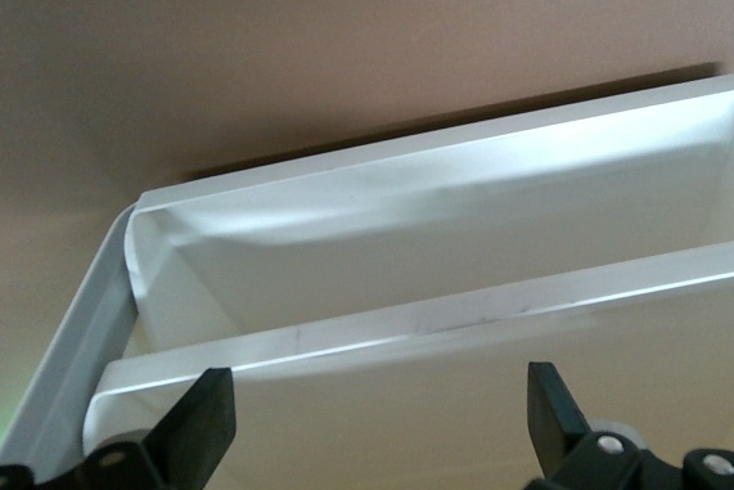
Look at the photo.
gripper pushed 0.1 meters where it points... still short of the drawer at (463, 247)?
no
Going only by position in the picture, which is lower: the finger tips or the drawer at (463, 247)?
the finger tips
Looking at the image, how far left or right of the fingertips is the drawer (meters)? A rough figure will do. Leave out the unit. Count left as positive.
-0.03
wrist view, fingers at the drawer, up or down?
up
